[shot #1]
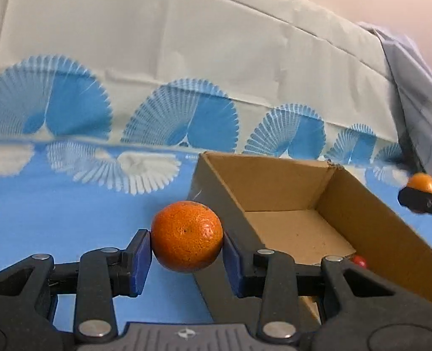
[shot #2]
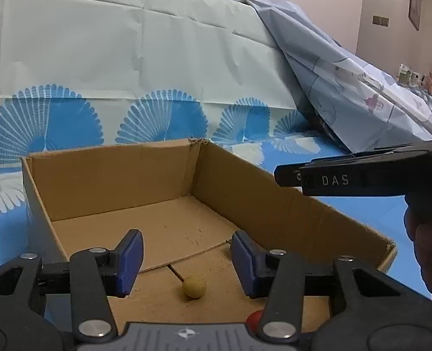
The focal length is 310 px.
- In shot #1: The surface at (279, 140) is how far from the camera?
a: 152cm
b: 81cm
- b: 81cm
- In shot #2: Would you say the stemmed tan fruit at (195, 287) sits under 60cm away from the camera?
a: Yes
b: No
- a: Yes
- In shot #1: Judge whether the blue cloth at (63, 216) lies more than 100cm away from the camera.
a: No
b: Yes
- a: No
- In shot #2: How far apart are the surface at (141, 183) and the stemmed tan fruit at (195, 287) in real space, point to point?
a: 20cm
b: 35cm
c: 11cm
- a: 20cm
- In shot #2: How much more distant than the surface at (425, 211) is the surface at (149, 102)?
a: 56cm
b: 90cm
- a: 56cm
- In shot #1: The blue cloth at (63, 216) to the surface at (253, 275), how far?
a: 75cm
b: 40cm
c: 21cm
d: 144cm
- b: 40cm
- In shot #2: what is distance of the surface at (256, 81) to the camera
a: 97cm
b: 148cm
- a: 97cm
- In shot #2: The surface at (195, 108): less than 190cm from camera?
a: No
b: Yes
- b: Yes
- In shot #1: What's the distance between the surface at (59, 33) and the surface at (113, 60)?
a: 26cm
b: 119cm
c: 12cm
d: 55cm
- c: 12cm
